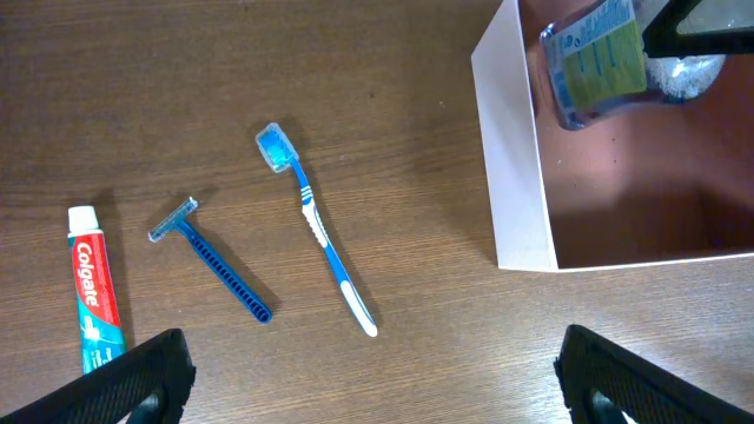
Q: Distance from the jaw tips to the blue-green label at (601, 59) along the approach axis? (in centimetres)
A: 17 cm
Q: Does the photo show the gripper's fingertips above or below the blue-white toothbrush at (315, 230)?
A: below
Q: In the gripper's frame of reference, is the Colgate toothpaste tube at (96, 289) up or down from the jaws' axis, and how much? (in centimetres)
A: down by 10 cm
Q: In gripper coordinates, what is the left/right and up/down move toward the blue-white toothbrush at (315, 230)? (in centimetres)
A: left by 5 cm and down by 8 cm
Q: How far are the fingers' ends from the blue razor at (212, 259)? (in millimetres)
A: 246 mm
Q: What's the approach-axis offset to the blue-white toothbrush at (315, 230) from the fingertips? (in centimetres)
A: 20 cm
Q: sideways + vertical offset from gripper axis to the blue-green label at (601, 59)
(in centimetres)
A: right by 13 cm and up by 5 cm
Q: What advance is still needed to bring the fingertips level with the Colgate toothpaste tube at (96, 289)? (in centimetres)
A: 16 cm
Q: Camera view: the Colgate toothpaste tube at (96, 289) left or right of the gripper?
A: left
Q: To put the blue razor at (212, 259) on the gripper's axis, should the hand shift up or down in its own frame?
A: down
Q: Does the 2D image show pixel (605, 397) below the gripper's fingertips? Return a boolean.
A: true
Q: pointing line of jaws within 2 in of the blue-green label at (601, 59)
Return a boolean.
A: false
